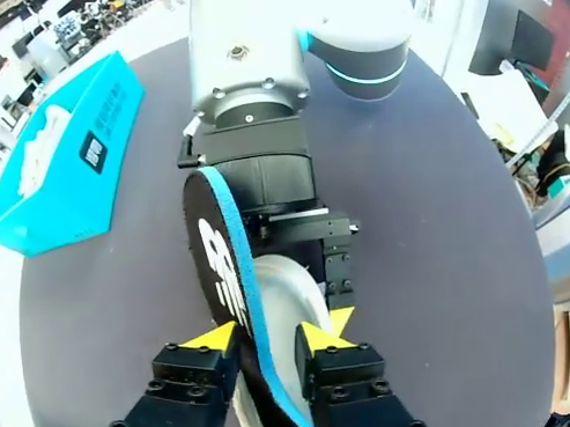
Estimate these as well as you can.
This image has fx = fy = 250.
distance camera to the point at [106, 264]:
27.3 cm.
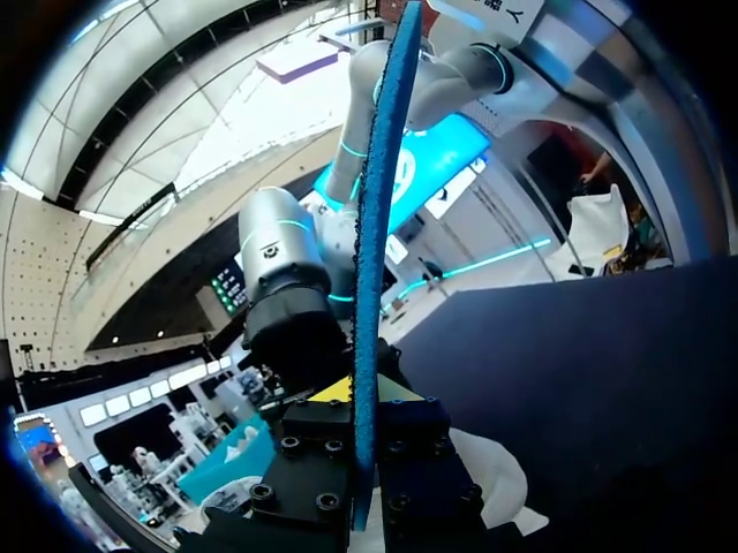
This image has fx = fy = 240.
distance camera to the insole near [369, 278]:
6.1 cm.
